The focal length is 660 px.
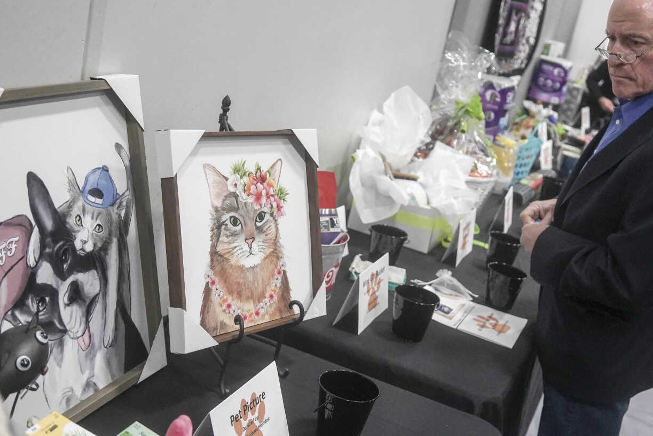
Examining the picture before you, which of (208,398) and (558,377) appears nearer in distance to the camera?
(208,398)

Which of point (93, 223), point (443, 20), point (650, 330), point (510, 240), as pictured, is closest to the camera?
point (93, 223)

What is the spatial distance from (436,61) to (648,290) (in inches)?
62.1

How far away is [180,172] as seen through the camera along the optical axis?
3.17 feet

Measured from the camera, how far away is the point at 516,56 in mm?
3560

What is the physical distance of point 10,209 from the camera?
80cm

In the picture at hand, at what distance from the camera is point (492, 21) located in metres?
3.01

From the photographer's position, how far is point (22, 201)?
812 millimetres

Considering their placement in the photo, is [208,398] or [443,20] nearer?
[208,398]

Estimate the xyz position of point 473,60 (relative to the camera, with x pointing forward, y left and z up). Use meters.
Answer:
(2.61, -0.59, 0.62)

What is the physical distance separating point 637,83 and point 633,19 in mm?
120

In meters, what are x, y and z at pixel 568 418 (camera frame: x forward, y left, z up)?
(1.39, -0.52, -0.43)

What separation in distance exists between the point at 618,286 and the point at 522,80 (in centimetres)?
332

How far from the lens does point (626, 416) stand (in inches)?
99.3

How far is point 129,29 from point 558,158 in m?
2.87

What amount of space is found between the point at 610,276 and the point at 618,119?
40 centimetres

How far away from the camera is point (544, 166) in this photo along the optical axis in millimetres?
3242

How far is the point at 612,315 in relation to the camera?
1259mm

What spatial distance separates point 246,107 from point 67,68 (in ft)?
1.68

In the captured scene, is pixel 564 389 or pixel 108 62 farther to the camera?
pixel 564 389

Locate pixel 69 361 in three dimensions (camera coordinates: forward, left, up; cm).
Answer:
(89, 34, -19)

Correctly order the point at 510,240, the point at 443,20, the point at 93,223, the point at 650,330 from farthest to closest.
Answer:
the point at 443,20, the point at 510,240, the point at 650,330, the point at 93,223

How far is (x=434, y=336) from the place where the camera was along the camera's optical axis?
140cm
